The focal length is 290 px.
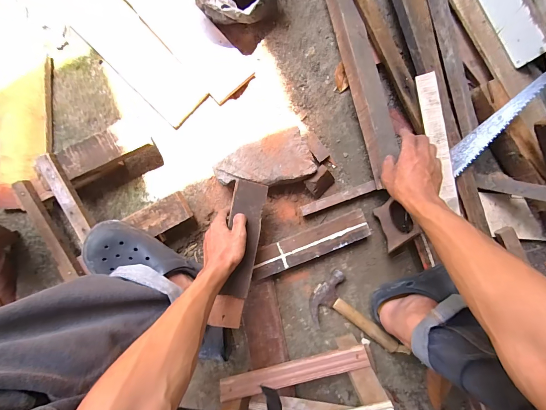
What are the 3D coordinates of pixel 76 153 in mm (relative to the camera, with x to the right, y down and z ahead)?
(-386, -102, 561)

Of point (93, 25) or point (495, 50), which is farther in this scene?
point (93, 25)

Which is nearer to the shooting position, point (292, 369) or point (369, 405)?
point (369, 405)

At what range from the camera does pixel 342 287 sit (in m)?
0.648

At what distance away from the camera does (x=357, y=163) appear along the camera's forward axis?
65.0 centimetres

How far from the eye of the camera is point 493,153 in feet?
2.061

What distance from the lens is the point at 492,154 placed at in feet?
2.067

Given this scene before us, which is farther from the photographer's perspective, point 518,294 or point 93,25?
point 93,25

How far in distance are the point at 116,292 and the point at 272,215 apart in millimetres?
352

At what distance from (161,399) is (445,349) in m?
0.397

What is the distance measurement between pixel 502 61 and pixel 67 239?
1010mm

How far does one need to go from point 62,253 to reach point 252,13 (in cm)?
62.1

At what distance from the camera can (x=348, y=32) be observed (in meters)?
0.593

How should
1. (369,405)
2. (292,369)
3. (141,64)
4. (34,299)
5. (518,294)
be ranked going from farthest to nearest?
(141,64), (292,369), (369,405), (34,299), (518,294)

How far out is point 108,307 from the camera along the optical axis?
37.9cm

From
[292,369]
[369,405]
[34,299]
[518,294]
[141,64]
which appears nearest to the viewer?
[518,294]

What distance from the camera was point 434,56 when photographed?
593 millimetres

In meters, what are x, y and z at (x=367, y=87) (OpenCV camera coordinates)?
(0.194, -0.239, 0.585)

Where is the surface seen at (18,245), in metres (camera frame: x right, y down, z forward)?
(-0.580, 0.092, 0.651)

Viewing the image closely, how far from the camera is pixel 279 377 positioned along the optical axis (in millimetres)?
549

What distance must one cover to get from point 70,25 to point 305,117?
588mm

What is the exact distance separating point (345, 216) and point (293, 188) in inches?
5.33

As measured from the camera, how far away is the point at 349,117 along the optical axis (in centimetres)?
64.8
